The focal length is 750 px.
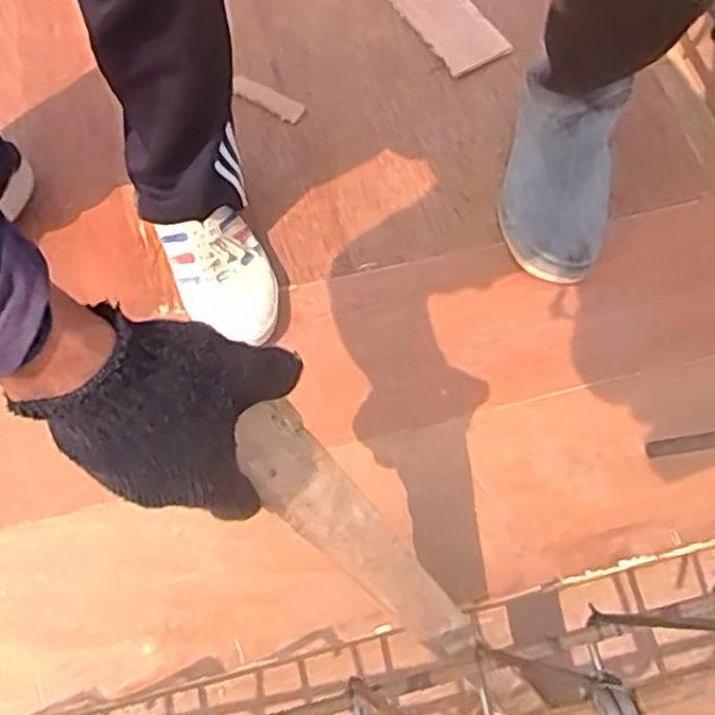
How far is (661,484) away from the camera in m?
0.724

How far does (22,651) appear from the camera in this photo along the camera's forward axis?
62.1 centimetres

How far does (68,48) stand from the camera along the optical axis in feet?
2.943

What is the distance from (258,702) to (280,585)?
242mm

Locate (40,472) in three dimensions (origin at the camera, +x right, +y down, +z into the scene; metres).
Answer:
(-0.291, 0.106, 0.675)

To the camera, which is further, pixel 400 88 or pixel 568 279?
pixel 400 88

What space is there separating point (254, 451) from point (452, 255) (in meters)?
0.442

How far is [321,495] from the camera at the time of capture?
0.468 meters

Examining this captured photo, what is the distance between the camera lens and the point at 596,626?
0.599 m

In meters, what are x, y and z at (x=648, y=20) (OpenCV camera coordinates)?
(0.209, -0.243, 0.550)

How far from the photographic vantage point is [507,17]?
3.069 feet

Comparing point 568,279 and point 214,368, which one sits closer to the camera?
point 214,368

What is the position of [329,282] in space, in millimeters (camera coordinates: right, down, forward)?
(-30, -78, 778)

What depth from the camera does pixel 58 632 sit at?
62.8 centimetres

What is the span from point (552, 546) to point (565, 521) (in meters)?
0.027

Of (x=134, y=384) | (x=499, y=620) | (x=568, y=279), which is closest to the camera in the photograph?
(x=134, y=384)

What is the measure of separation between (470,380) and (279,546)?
9.72 inches

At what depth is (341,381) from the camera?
0.732m

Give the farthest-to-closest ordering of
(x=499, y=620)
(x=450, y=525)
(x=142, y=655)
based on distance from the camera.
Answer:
(x=499, y=620) → (x=450, y=525) → (x=142, y=655)

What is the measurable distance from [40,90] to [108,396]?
27.96 inches

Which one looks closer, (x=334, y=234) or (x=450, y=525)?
(x=450, y=525)

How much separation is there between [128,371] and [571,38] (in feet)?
1.670

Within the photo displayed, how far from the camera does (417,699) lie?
2.788 feet
